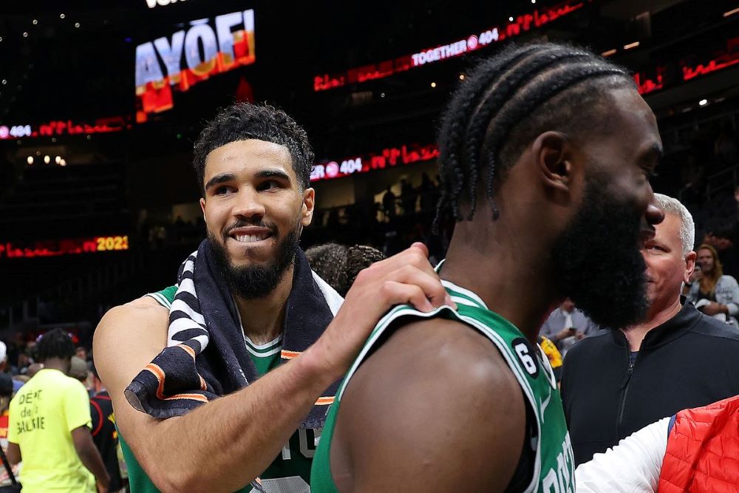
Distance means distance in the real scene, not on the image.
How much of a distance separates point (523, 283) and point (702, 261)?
19.5 feet

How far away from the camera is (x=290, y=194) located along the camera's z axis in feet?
7.73

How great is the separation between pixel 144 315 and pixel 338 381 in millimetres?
540

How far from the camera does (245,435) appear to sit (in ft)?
5.41

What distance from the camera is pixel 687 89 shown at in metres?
18.3

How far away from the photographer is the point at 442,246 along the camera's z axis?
15.5 metres

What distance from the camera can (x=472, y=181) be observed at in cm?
134

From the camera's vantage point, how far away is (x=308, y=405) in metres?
1.60

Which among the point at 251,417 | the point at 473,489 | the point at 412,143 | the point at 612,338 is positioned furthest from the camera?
the point at 412,143

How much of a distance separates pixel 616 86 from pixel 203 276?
135cm

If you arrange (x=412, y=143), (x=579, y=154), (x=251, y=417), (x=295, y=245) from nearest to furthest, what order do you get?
(x=579, y=154)
(x=251, y=417)
(x=295, y=245)
(x=412, y=143)

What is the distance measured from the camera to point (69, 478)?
517cm

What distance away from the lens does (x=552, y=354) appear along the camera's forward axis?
231 inches

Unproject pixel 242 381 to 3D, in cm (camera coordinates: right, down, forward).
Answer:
(-32, 35, 206)

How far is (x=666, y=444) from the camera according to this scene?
2162 mm

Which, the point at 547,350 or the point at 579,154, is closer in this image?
the point at 579,154

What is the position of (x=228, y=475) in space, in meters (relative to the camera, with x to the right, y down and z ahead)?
(-0.30, 0.48, 1.71)

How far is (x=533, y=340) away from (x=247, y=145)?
1.26 m

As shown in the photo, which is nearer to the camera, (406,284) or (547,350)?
(406,284)

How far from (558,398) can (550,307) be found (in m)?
0.15

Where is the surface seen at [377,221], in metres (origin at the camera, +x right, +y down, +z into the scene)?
(0.22, -0.71, 22.66)

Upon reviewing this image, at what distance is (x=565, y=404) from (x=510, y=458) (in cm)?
226
